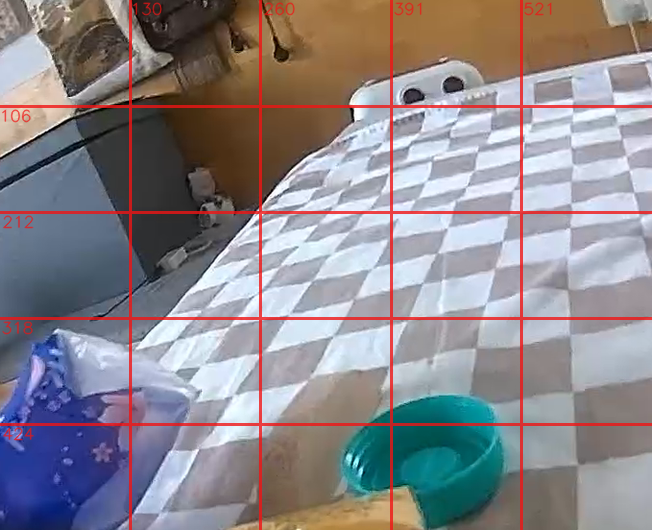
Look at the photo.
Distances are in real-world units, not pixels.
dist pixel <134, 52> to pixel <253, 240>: 1112 mm.
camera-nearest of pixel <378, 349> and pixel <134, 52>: Pixel <378, 349>.
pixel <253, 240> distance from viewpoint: 561 mm.
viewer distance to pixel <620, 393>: 216 mm.
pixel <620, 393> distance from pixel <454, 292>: 125 mm.
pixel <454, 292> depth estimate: 332 mm.
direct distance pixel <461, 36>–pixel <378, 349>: 1274 mm.
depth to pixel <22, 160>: 1373 mm.
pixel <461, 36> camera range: 1438 mm.
